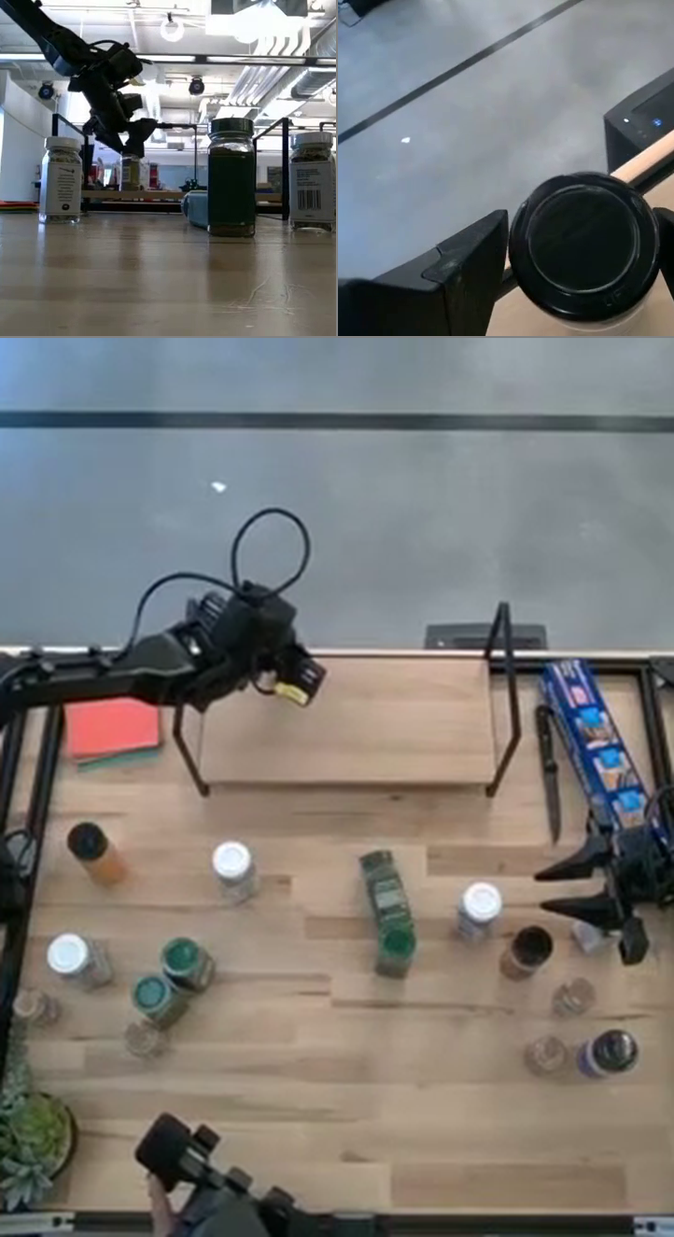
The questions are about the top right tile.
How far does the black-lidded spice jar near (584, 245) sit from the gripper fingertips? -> Approx. 25 mm.
